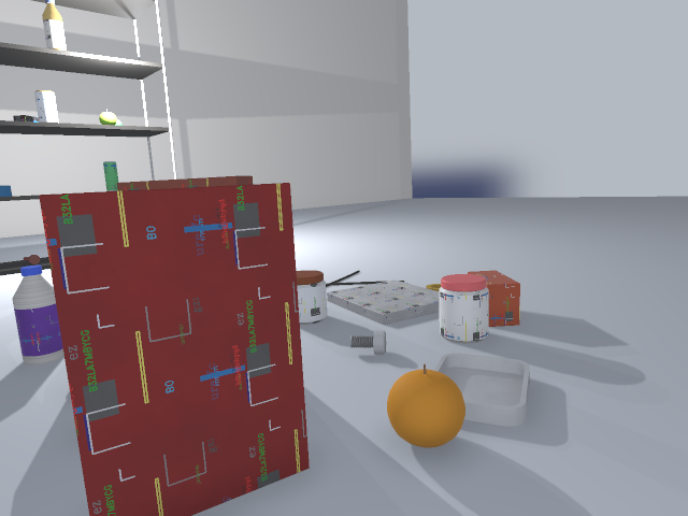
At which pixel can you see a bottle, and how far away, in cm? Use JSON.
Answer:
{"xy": [37, 318], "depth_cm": 76.2}

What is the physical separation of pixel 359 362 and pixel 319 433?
0.205 meters

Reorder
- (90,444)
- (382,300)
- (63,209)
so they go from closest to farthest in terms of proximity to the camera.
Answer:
(63,209) < (90,444) < (382,300)

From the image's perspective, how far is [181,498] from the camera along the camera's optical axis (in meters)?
0.391

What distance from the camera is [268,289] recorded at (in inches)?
16.13

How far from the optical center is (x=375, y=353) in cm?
73.5

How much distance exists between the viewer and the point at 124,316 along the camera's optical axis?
35.0 cm

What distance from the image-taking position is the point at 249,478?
16.63 inches

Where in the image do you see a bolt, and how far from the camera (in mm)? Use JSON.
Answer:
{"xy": [371, 342], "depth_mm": 738}

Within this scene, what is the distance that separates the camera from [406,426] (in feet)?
1.502

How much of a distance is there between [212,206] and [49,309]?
0.573 m

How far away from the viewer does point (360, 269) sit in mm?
1458

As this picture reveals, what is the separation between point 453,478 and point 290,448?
156mm

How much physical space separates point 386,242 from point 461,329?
129.1 cm

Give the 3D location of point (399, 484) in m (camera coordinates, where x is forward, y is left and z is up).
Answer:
(0.426, -0.051, -0.210)

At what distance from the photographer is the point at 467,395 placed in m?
0.585

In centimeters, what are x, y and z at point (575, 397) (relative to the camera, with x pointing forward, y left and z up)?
(57.2, -28.9, -17.4)

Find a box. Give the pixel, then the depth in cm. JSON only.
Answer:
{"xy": [387, 301], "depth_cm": 97.8}

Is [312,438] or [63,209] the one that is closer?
[63,209]

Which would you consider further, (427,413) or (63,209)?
(427,413)
